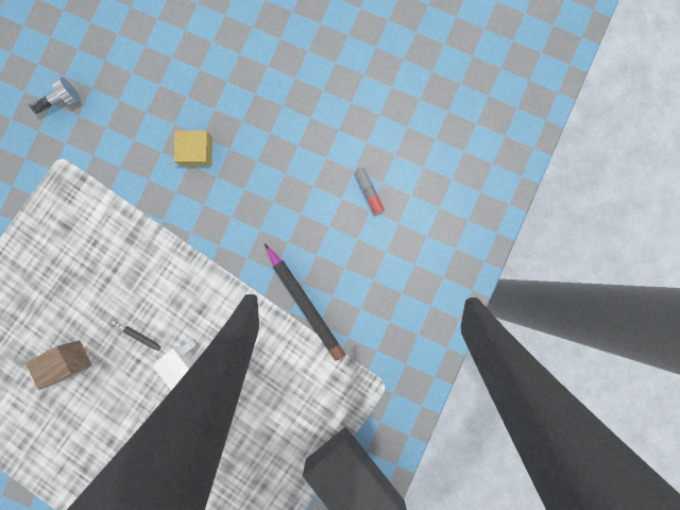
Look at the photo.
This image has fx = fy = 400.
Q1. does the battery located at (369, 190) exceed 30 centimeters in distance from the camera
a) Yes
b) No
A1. a

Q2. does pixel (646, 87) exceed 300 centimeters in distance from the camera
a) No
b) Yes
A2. a

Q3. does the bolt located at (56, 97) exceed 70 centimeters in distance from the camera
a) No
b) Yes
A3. a

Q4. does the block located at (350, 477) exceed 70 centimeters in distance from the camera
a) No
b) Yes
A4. a

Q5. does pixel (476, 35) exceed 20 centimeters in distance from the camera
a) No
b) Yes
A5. b

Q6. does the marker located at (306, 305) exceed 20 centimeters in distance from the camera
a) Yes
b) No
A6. a

